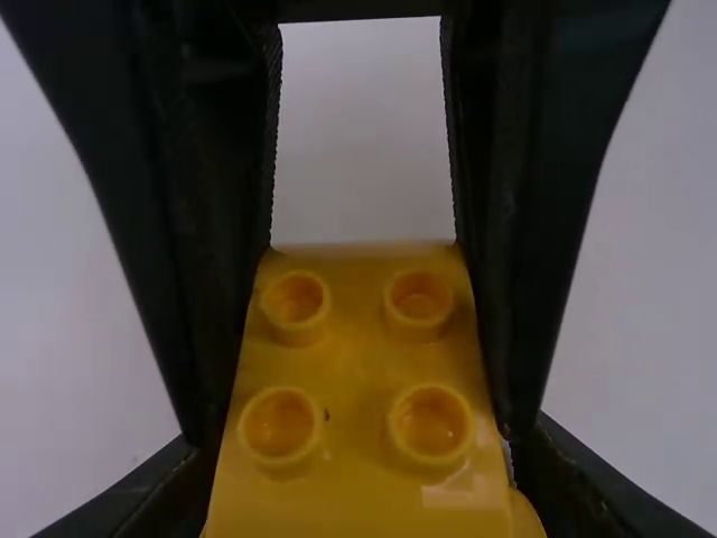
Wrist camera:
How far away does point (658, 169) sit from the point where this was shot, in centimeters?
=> Depth: 16.3 cm.
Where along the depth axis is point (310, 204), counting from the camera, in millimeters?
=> 157 mm.
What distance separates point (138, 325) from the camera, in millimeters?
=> Roughly 128 mm.
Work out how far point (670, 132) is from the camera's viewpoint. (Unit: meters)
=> Estimated at 0.177 m.
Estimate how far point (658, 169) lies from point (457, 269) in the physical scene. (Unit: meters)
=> Best guess: 0.143 m.
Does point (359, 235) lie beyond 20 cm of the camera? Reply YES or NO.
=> NO
